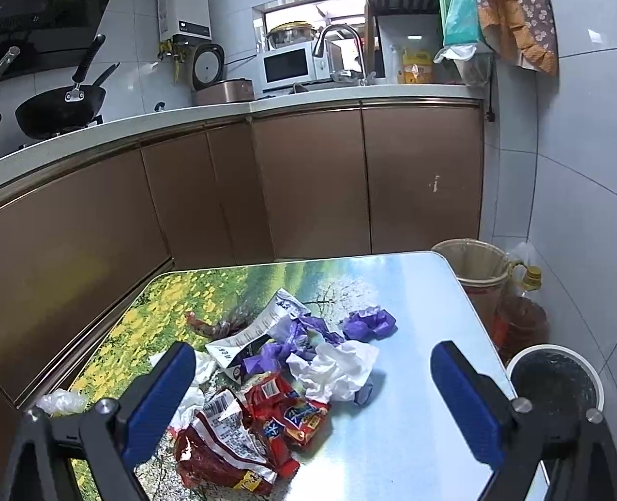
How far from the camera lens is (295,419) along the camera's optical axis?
0.229m

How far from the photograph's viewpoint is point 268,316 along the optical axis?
0.359 meters

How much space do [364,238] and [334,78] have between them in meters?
0.876

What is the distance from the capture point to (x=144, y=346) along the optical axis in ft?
1.276

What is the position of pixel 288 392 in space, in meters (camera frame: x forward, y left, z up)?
(0.224, 0.017, -0.116)

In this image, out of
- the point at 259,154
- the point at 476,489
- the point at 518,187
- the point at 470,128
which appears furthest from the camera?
the point at 259,154

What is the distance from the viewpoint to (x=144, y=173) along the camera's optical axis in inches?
25.26

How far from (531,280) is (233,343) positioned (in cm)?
68.5

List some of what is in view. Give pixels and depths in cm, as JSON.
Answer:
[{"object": "glossy landscape-print table", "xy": [391, 464], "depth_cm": 20.2}]

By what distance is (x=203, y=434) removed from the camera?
0.212 meters

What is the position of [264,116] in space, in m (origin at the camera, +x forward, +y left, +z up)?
(1.100, 0.176, 0.536)

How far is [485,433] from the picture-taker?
5.8cm

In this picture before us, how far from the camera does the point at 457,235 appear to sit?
1.096 metres

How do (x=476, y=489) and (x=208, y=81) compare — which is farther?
(x=208, y=81)

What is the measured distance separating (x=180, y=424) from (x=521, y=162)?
105.8 cm

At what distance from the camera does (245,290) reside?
0.493m

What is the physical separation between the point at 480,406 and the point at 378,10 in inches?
66.71

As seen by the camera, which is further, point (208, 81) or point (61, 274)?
point (208, 81)
